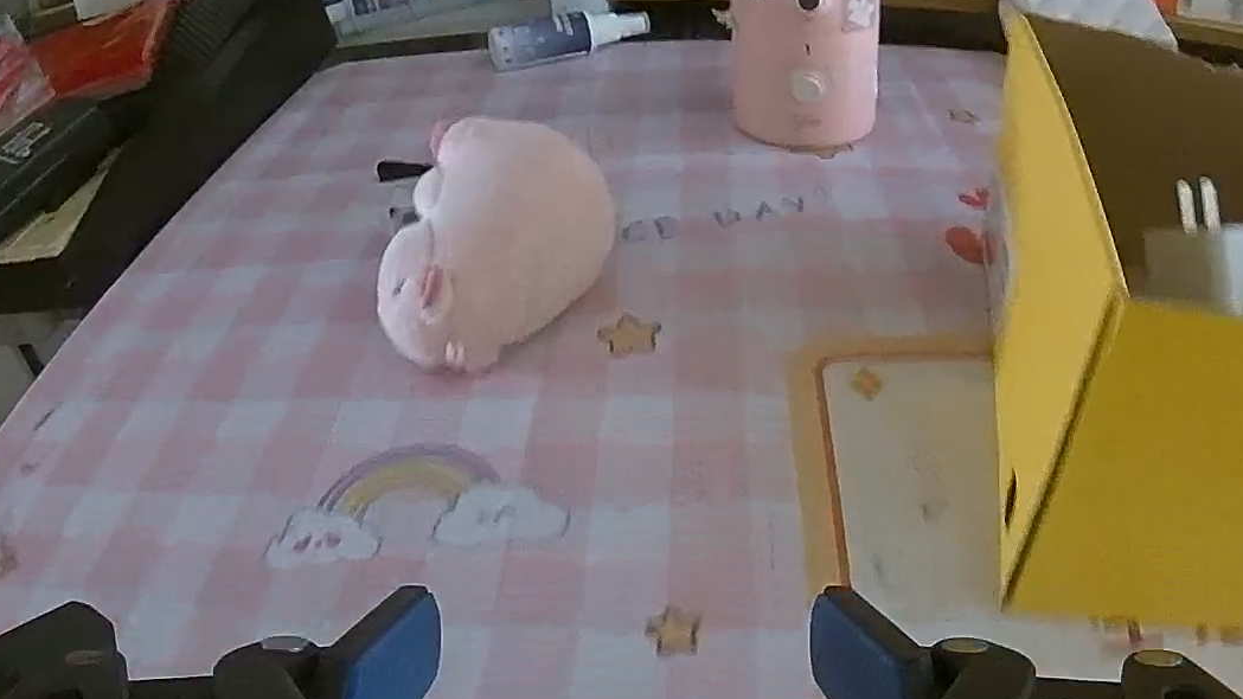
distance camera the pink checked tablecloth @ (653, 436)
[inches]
12.6 in
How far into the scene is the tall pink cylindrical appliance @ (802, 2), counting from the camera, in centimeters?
42.4 cm
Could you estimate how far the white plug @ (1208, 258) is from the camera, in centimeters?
24.0 cm
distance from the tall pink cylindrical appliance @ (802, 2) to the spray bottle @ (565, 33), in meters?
0.234 m
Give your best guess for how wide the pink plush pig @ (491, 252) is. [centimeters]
7.4 cm
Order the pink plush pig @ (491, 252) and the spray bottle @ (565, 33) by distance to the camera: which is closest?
The pink plush pig
